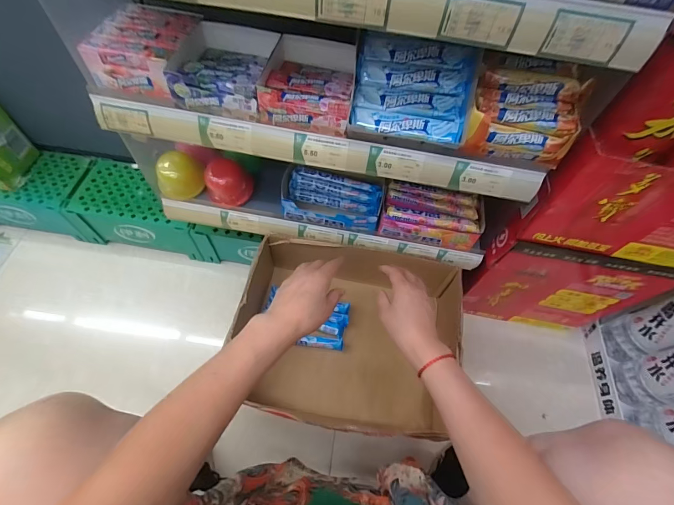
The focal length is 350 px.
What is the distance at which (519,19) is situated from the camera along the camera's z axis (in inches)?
11.70

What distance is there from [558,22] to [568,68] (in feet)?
0.51

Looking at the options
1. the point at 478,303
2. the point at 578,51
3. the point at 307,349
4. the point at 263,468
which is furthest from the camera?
the point at 478,303

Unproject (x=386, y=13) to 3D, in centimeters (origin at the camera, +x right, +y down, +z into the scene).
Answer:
(4.4, -21.1, 30.7)

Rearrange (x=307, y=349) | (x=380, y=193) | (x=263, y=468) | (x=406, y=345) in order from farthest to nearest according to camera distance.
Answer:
(x=307, y=349), (x=380, y=193), (x=263, y=468), (x=406, y=345)

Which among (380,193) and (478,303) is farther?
(478,303)

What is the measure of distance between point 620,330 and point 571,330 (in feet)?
0.30

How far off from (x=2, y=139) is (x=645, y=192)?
1.11m

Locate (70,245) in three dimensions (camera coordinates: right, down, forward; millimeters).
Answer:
(-633, -17, 828)

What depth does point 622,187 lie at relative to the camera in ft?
1.35

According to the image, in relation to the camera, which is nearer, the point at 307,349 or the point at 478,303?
the point at 307,349

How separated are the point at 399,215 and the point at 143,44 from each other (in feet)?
1.37

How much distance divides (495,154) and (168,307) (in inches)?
28.19

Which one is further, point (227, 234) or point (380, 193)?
point (227, 234)

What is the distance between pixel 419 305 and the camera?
0.44 metres

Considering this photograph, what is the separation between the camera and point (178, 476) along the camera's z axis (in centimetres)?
25.6

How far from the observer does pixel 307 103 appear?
41.6cm

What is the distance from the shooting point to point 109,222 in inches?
30.58

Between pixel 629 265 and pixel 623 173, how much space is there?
22.2 cm

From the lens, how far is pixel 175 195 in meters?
0.60

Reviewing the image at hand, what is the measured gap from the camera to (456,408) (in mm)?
344

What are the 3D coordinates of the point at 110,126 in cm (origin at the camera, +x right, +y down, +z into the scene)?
(-30.9, -17.3, 47.6)

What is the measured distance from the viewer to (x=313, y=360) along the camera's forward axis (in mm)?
673
